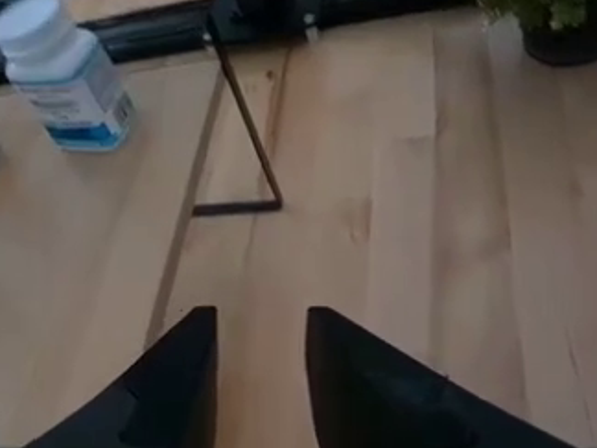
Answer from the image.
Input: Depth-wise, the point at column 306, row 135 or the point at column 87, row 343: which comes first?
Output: The point at column 87, row 343.
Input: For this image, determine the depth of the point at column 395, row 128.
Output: 0.515 metres.
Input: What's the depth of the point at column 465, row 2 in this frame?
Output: 0.592 metres.
